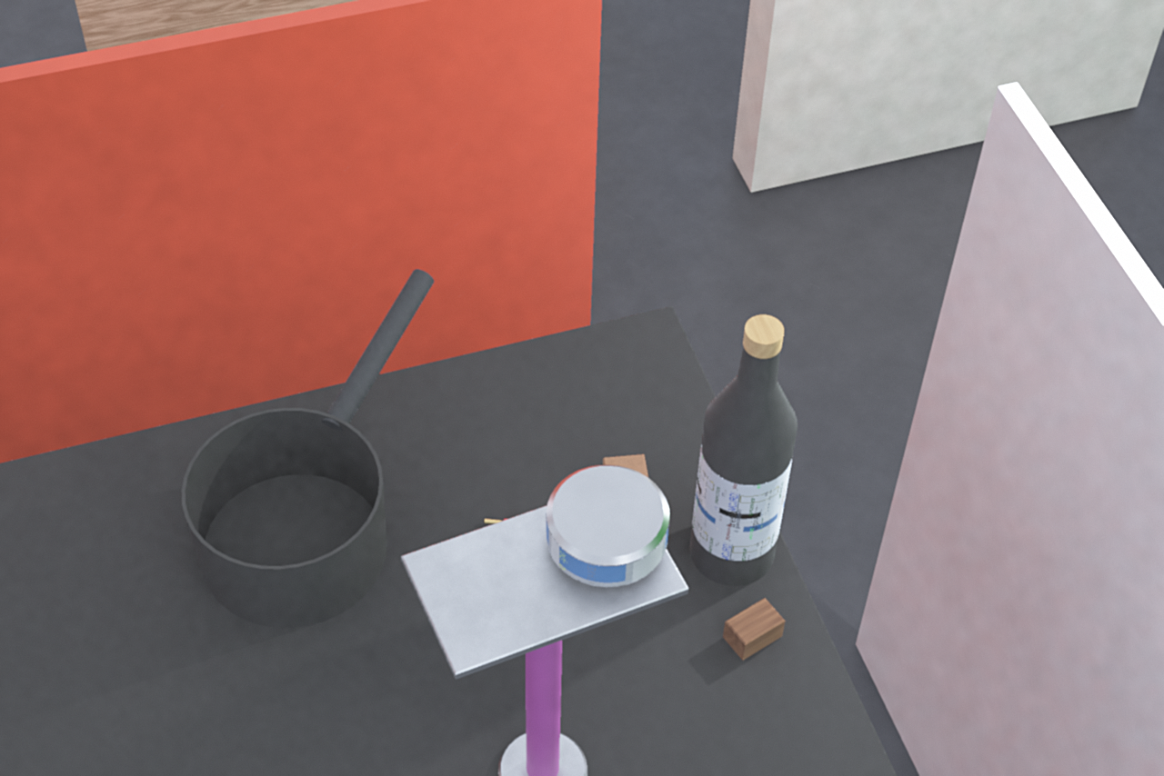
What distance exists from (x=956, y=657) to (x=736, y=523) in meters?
0.75

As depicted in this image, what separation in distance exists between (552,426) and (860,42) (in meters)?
1.39

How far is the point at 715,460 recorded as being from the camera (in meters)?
1.51

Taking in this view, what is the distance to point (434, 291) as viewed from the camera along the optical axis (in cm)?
211.9

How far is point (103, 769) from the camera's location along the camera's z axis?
150.8 cm

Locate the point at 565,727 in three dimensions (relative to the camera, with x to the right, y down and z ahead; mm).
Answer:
(-14, 282, 1540)

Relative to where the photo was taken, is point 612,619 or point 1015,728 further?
point 1015,728

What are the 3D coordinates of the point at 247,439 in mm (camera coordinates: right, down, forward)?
(-296, 45, 1639)

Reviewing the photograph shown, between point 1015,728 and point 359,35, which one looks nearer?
point 359,35

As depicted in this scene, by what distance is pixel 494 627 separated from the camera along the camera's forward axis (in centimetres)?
125.5

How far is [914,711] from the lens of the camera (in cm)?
238.7

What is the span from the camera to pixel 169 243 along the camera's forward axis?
1.93 metres

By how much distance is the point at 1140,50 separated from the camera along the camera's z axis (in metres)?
3.14

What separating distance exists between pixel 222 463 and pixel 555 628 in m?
0.49

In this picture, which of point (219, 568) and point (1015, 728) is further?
point (1015, 728)

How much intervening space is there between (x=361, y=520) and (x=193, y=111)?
0.45m

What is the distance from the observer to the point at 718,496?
5.055ft

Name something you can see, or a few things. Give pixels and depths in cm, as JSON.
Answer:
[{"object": "bottle", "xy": [744, 464], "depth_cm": 149.5}, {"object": "pot", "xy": [296, 499], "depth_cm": 167.7}]
